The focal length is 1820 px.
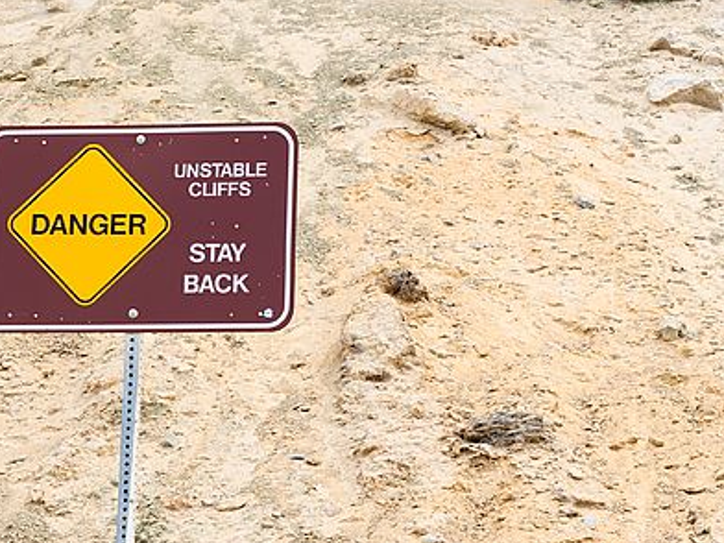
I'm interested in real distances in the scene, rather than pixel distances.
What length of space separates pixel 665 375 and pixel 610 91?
4.94 meters

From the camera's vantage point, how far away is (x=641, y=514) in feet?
32.1

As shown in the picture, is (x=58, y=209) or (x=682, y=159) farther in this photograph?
(x=682, y=159)

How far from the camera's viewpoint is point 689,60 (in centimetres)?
1616

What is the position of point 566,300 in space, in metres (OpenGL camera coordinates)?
(1.35, -0.19, -12.01)

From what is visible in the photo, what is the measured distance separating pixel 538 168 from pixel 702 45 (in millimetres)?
3515

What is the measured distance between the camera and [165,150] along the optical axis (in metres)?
6.50

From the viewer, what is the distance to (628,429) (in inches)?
419

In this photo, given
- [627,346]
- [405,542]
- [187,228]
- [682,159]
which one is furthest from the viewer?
[682,159]

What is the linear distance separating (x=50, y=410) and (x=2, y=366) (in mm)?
656

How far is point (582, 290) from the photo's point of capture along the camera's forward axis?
39.8ft

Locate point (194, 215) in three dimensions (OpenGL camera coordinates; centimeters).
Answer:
(-59, 20, -643)

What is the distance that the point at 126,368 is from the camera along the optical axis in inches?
253

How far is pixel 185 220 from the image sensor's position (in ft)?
21.1

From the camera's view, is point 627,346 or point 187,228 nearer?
point 187,228

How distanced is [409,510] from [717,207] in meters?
4.77

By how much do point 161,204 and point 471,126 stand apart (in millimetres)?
7873

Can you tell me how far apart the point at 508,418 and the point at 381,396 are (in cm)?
82

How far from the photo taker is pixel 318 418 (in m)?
10.8

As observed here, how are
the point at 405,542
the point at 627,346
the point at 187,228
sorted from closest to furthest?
1. the point at 187,228
2. the point at 405,542
3. the point at 627,346

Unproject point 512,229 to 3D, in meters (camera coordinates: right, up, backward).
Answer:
(1.06, 0.29, -12.79)

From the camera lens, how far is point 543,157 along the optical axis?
1381 cm
